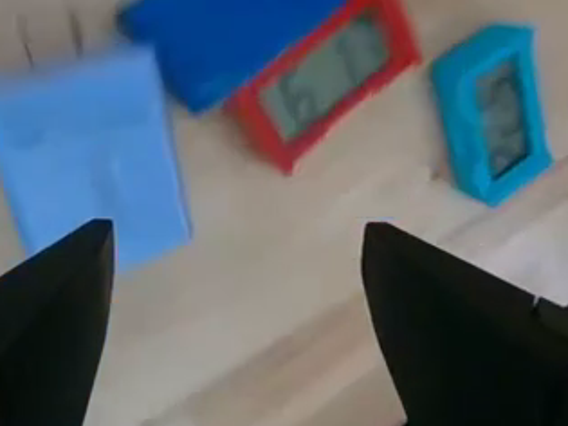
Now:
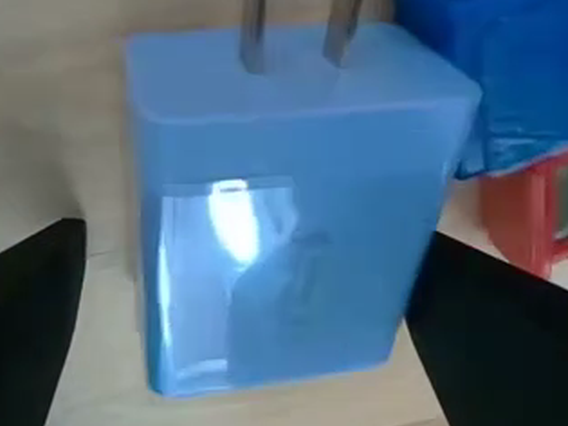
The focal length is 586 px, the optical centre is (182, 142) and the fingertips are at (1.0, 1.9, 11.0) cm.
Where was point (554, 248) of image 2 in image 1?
[289, 147]
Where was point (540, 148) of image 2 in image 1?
[226, 82]
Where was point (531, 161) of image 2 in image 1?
[225, 90]
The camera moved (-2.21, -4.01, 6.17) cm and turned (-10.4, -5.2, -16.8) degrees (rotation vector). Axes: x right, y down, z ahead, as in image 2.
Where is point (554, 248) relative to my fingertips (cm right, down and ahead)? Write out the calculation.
Match in image 1: (289, 147)
Lens distortion: small
With the camera's turn undone = (289, 147) rotated by (10.4, 5.2, 16.8) degrees = (355, 80)
Shift in x = 355 - 554 = -199 px
Pixels from centre = 355 - 182 = 173 px
Depth = (focal length × move right - pixels from centre × move ahead) / shift = (586 × (-2.21) - 173 × 6.17) / (-199) = (-1295.06 - 1067.41) / (-199) = -2362.47 / (-199) = 11.9 cm
Right of the camera ≈ 7.7 cm
Down from the camera ≈ 2.2 cm
From the fingertips = (right, down, depth) - fingertips = (7.7, 2.2, 11.9) - (1.0, 1.9, 11.0) = (6.7, 0.3, 0.9) cm
Between the fingers? no
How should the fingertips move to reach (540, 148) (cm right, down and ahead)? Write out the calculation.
Match in image 1: (226, 82)
Lens distortion: small
With the camera's turn undone = (226, 82) rotated by (10.4, 5.2, 16.8) degrees = (314, -4)
Shift in x = 314 - 540 = -226 px
Pixels from centre = 314 - 182 = 132 px
Depth = (focal length × move right - pixels from centre × move ahead) / shift = (586 × (-2.21) - 132 × 6.17) / (-226) = (-1295.06 - 814.44) / (-226) = -2109.5 / (-226) = 9.3 cm
Right of the camera = (x - centre x) × depth / focal length = (540 - 182) × 9.3 / 586 = 5.7 cm
Down from the camera = (y - centre y) × depth / focal length = (148 - 142) × 9.3 / 586 = 0.1 cm
From the fingertips = (right, down, depth) - fingertips = (5.7, 0.1, 9.3) - (1.0, 1.9, 11.0) = (4.7, -1.8, -1.7) cm
Between the fingers? no
